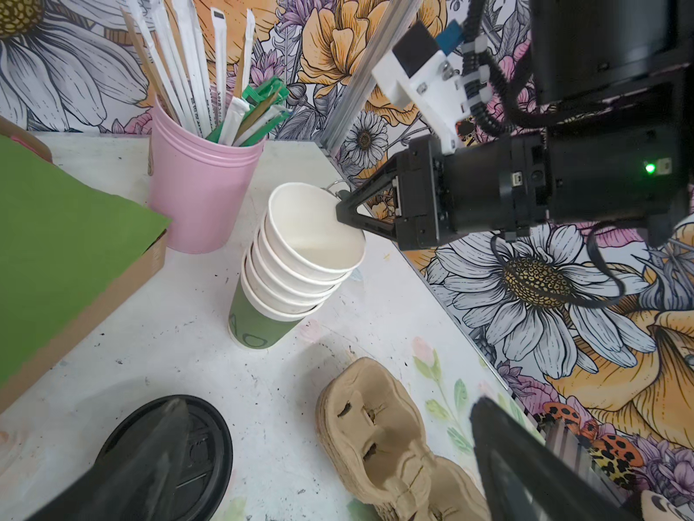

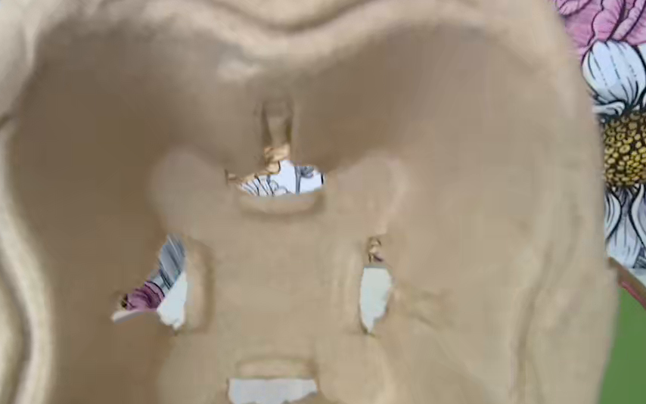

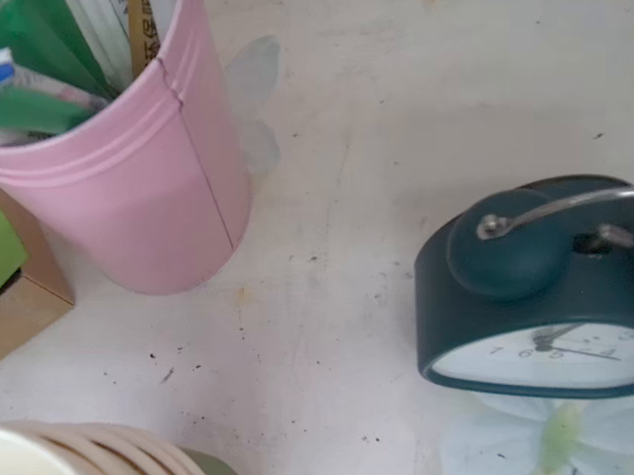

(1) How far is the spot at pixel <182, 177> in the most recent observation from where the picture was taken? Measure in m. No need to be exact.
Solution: 0.19
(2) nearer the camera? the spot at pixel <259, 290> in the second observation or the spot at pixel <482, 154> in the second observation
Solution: spot at pixel <482, 154> in the second observation
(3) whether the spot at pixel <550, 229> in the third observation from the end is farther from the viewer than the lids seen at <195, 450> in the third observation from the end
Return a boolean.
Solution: true
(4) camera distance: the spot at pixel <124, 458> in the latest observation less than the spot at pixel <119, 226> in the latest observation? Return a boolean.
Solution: true
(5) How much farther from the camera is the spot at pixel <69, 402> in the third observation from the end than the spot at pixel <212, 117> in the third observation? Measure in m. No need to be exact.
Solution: 0.03
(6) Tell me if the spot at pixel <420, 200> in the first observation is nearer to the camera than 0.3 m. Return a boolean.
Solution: true
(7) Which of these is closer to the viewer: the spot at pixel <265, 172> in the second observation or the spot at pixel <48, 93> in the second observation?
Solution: spot at pixel <48, 93> in the second observation
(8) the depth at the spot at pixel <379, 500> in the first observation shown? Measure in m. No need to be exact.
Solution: 0.26
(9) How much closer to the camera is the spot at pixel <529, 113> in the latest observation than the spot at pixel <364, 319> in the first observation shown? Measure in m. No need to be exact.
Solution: 0.13
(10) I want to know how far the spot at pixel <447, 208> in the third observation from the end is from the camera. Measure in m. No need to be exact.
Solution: 0.20
